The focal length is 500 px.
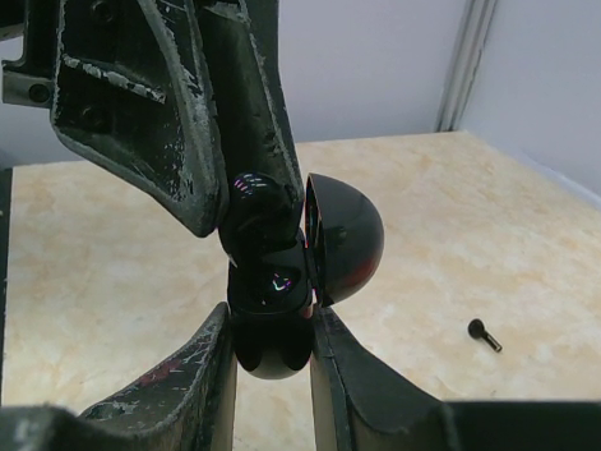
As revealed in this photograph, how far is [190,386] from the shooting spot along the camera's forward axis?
85 millimetres

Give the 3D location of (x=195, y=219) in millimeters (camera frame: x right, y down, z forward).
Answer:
(-22, -1, 107)

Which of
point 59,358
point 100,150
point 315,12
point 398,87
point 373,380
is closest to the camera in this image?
point 373,380

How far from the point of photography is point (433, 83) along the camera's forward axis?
0.88 meters

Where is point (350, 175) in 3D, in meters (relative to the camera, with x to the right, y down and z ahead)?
(0.067, -0.066, 0.677)

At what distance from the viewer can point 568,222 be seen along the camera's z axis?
629 mm

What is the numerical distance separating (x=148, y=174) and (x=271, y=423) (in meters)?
0.25

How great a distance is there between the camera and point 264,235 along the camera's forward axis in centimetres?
11.8

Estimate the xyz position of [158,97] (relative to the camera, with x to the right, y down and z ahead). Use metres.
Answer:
(-0.034, -0.031, 0.122)

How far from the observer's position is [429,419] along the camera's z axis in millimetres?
40

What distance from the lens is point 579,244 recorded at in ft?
1.92

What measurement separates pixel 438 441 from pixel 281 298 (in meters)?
0.08

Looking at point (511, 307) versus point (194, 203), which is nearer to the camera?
point (194, 203)

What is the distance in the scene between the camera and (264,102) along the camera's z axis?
0.12m

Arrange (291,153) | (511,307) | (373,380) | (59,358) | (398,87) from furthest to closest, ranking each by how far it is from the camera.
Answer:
(398,87), (511,307), (59,358), (291,153), (373,380)

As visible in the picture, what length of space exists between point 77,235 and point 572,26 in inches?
27.24

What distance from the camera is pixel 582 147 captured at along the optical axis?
0.71 m

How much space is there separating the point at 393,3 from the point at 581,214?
409mm

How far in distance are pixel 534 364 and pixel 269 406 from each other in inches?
8.81

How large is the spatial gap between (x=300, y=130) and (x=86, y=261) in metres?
0.45

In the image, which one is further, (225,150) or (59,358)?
(59,358)

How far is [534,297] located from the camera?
0.49 m

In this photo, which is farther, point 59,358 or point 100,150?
point 59,358
